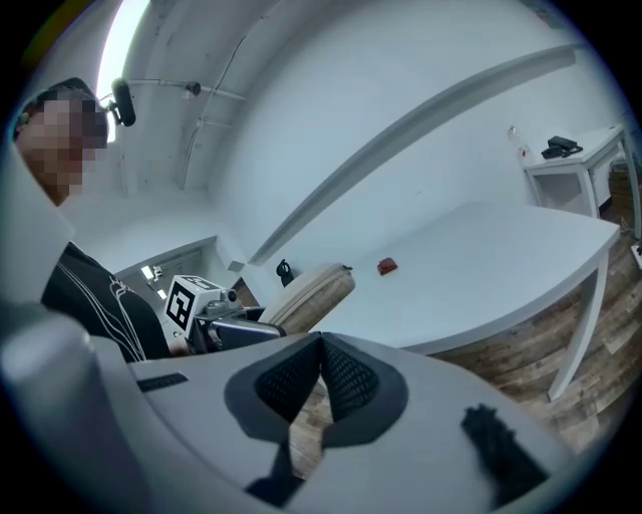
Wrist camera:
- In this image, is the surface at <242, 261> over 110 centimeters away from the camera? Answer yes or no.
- yes
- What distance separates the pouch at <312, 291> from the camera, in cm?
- About 17.4 centimeters.
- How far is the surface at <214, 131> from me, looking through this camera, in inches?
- Depth: 53.3 inches.
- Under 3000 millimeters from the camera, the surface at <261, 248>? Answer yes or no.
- yes
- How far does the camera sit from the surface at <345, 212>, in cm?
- Somewhere near 127.3 centimeters.
